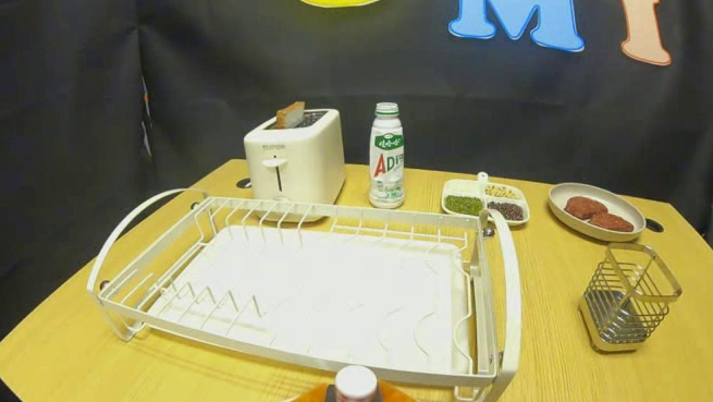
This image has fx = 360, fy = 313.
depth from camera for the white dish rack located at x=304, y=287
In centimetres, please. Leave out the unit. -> 41.0
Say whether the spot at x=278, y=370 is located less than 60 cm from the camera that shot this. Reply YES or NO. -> YES
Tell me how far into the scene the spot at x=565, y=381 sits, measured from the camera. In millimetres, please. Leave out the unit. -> 253
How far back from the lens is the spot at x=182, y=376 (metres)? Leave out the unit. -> 0.275
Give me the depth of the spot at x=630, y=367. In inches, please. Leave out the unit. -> 9.9
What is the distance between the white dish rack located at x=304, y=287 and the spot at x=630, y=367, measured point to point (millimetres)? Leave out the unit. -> 396
